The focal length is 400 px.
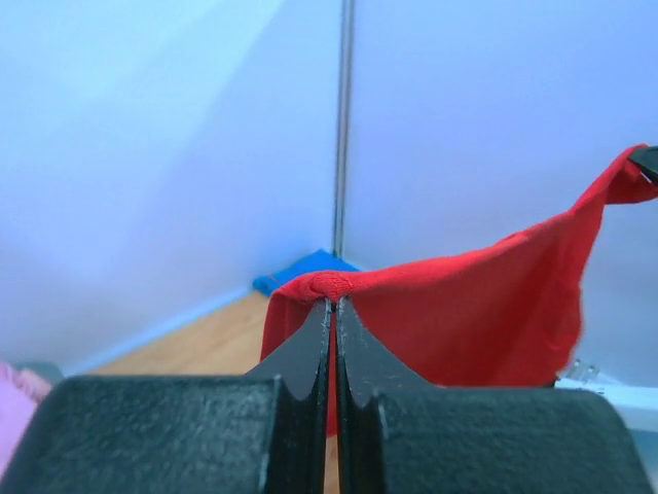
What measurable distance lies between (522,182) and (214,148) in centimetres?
70.3

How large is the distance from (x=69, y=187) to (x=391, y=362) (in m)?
0.827

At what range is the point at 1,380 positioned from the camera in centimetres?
64.2

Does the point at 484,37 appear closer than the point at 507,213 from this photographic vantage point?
Yes

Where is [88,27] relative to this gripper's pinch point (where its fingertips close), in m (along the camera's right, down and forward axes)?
(-0.409, -0.390, 0.509)

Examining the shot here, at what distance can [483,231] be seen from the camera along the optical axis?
1.000 metres

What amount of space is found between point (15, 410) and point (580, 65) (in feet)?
3.726

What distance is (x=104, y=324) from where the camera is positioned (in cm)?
87.5

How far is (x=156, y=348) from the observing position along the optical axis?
92.9 cm

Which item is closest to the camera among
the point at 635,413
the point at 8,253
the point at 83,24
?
the point at 83,24

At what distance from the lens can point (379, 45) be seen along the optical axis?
1.017m

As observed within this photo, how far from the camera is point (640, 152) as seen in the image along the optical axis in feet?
1.497

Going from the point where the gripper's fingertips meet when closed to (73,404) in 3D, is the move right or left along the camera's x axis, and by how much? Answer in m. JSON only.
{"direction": "left", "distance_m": 0.020}

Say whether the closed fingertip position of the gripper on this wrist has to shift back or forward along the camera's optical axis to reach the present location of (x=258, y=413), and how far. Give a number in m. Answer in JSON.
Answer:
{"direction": "back", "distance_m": 0.117}

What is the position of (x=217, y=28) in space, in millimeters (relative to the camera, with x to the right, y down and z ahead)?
(-244, -455, 817)

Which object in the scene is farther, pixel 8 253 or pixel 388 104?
pixel 388 104

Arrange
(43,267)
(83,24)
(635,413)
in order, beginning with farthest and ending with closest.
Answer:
(635,413), (43,267), (83,24)

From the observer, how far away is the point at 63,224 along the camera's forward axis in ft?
2.439

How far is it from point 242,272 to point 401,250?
470 mm

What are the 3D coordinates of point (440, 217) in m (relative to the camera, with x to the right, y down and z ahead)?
(0.280, -0.086, 1.074)

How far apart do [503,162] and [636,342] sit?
0.479 metres

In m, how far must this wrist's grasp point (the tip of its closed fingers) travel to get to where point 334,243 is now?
1.226

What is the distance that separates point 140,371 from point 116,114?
53.0 centimetres

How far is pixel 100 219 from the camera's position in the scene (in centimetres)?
78.8

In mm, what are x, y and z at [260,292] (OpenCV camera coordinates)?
(-213, 121, 1137)

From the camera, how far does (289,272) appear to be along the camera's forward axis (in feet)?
3.928

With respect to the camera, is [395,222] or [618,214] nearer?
[618,214]
